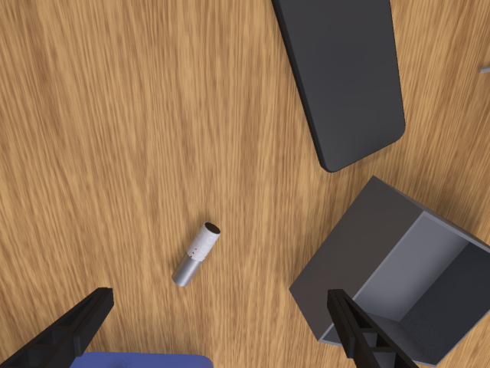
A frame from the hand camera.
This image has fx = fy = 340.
how much do i slide the jaws over and up or down so they're lined up on point (52, 231)
Give it in inches.
Answer:
4.5 in left; 0.1 in up
how far to strafe and how far to raise or lower to aim at the phone
Give it in inches.
Answer:
3.0 in right; 3.9 in up
Can you see if the battery is left of the fingertips?
Answer:
Yes
Please report the distance between the fingertips and the bin at (409, 284). Give it in inches.
Answer:
10.8 in
how far point (194, 181) from gripper fingers
Give it in inches.
Answer:
3.9 in
Relative to my fingertips, how far to the side is point (488, 297)? Give it in inches.
Answer:
9.3 in right
